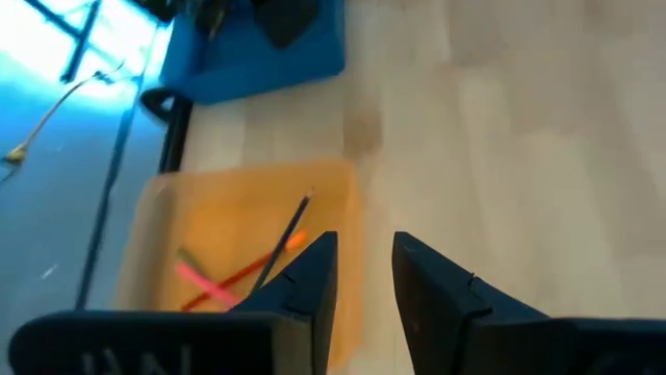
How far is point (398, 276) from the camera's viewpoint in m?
0.097

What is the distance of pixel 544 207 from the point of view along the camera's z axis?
12.27 inches

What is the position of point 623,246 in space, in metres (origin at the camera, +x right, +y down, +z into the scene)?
(0.243, 0.046, 0.282)

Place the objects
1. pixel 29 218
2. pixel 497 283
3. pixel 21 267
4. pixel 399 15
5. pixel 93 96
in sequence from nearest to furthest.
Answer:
pixel 497 283, pixel 399 15, pixel 21 267, pixel 29 218, pixel 93 96

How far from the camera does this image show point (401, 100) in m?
0.403

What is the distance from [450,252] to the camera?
32.4cm

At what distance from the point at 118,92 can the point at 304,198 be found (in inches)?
87.29

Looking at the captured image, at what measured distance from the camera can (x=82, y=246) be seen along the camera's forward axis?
1.667m

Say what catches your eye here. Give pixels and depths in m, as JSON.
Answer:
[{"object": "orange bin", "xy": [187, 225], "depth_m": 0.432}]

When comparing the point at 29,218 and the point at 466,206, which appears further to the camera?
the point at 29,218

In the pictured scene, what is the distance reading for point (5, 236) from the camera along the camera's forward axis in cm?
187.5

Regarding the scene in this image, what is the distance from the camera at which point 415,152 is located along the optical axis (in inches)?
14.66

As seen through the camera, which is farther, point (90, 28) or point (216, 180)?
point (90, 28)

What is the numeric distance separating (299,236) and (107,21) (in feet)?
9.556

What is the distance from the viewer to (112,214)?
1686 millimetres

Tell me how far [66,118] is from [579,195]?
270.9 centimetres

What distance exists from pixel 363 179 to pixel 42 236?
84.45 inches

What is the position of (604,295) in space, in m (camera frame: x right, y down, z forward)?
(0.221, 0.085, 0.274)
